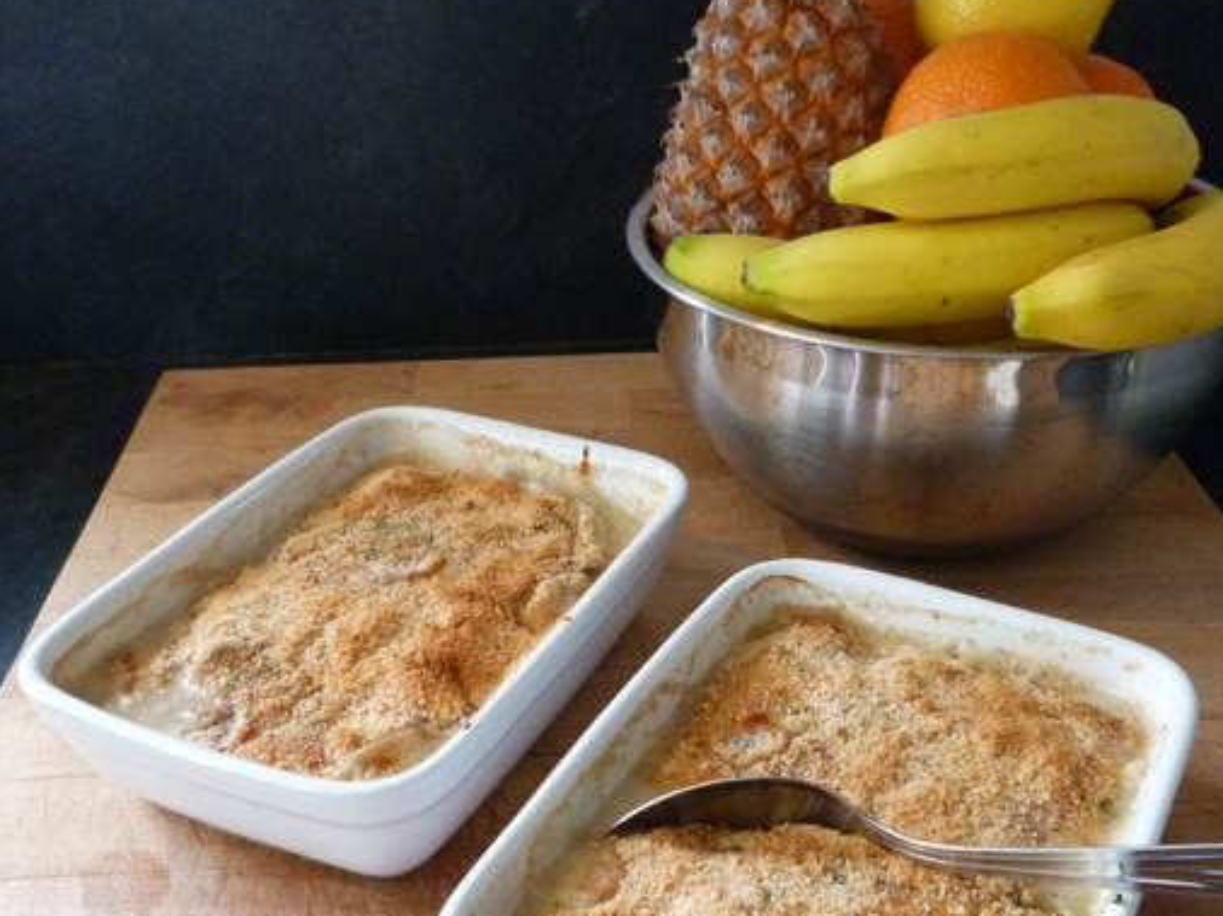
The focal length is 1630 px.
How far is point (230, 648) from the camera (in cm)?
52.4
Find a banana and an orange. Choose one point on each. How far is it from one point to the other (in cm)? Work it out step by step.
Banana: pixel (926, 267), depth ≈ 53.0 cm
Orange: pixel (982, 78), depth ≈ 53.7 cm
Difference across the image ≈ 6.6 cm
Depth difference = 53.7 − 53.0 = 0.7 cm
Straight-line distance = √(difference across the image² + depth difference²) = √(6.6² + 0.7²) = 6.6 cm
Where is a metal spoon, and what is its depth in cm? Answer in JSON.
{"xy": [1103, 866], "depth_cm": 42.8}
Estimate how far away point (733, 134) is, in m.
0.587
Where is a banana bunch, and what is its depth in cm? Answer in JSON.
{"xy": [1013, 235], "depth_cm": 52.9}
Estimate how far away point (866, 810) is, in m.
0.466
